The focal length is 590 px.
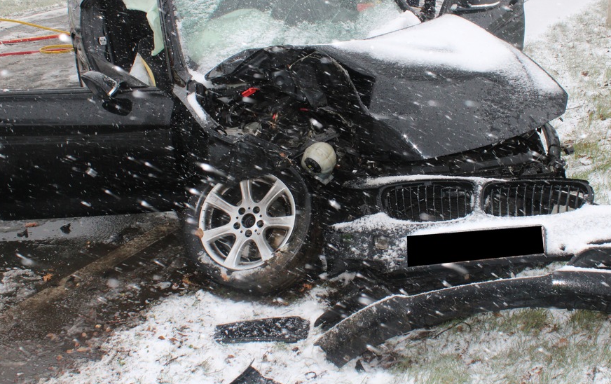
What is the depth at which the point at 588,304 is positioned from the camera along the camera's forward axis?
217cm

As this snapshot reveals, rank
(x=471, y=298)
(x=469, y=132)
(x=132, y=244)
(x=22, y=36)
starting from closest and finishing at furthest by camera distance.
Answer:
(x=471, y=298) → (x=469, y=132) → (x=132, y=244) → (x=22, y=36)

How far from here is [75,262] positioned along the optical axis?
3.90 meters

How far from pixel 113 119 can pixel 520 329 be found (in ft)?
7.89

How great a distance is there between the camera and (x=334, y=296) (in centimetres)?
328

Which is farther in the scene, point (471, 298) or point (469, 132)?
point (469, 132)

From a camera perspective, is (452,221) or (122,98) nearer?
(452,221)

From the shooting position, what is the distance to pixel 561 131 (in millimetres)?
5071

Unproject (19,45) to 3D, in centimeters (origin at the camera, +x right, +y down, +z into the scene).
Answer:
(-422, -216, 911)

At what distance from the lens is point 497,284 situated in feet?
7.30

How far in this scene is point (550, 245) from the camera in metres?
2.31

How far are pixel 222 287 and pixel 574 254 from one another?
1.95 meters

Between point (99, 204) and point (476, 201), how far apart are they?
2165 millimetres

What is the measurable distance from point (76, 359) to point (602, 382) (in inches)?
96.6

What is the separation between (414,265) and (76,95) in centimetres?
216

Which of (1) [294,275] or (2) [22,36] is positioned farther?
(2) [22,36]

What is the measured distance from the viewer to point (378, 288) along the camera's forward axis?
262cm

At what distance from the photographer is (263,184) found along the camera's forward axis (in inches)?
129

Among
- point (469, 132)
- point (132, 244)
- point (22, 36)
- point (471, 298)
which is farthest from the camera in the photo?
point (22, 36)

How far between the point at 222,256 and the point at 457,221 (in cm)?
140

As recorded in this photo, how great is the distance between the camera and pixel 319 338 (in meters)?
2.72

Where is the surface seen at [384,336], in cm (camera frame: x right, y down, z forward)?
(33, 60, 244)

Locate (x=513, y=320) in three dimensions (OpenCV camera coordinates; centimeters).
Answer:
(102, 63, 285)
